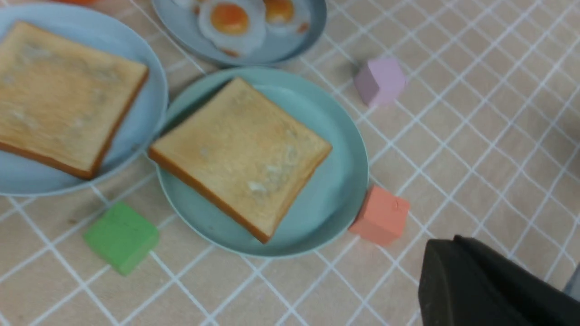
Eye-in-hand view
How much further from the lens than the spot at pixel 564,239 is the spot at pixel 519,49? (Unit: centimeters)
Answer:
13.9 cm
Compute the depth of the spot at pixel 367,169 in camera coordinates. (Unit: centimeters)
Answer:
38.4 cm
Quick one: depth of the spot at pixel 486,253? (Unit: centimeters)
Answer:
10.5 cm
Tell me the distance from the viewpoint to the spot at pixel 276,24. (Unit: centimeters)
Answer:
46.2 cm
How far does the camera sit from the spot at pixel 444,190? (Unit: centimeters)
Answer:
42.1 cm
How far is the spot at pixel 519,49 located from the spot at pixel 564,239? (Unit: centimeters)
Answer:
27.9 cm
